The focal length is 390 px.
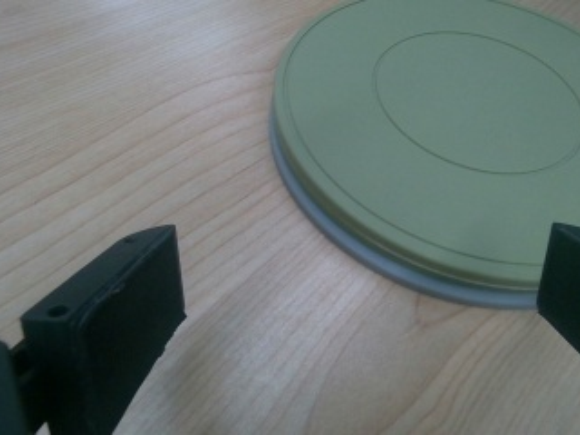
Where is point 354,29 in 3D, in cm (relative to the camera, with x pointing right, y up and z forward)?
(3.0, 8.6, 17.9)

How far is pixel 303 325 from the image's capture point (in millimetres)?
116

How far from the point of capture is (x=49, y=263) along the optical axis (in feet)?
0.42

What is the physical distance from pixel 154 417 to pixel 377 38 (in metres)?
0.17

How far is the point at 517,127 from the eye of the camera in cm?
14.3

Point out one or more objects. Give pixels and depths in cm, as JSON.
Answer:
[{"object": "green plate", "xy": [484, 136], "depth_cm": 14.1}]

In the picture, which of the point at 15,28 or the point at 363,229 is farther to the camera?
the point at 15,28

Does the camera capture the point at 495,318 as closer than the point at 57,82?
Yes

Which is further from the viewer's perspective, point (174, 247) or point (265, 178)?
point (265, 178)

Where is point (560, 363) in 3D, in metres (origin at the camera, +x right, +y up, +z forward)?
(0.079, -0.043, 0.109)

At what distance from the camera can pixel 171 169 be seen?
14.8 cm

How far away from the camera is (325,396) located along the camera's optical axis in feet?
0.35

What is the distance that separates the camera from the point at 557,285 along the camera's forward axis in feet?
0.26

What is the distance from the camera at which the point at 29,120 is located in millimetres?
161

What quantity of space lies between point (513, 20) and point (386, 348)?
0.568ft

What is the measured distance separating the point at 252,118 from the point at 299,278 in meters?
0.07

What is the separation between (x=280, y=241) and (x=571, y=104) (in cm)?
13.1

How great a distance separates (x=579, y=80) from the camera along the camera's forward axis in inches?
6.25
